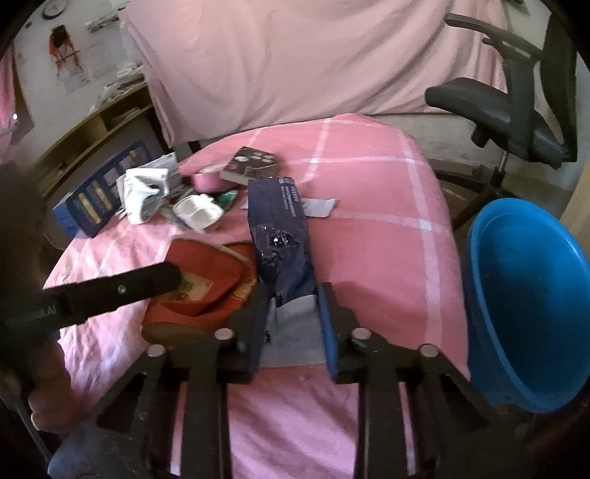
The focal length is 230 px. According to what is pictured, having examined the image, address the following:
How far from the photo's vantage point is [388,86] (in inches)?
29.60

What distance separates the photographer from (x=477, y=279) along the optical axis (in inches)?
5.28

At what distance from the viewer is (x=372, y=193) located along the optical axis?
0.557 ft

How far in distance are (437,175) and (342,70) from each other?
59.9 centimetres

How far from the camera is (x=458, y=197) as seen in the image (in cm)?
76.0

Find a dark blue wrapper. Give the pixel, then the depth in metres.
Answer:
(281,235), 0.134 metres

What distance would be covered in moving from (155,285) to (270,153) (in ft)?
0.686

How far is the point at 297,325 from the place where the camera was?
0.106m

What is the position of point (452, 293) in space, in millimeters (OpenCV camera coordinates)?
(94, 34, 103)

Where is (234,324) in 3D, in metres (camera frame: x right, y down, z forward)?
(-0.022, 0.035, 0.080)

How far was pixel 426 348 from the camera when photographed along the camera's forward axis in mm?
63

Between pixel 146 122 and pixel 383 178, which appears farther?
pixel 146 122

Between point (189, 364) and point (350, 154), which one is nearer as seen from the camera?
point (189, 364)

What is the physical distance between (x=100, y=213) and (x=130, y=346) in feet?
0.789

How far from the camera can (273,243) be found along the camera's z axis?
0.430ft

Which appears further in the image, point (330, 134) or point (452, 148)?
point (452, 148)

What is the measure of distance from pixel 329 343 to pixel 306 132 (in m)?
0.272

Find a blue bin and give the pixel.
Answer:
(527, 302)

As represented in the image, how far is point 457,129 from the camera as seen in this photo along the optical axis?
79.5cm
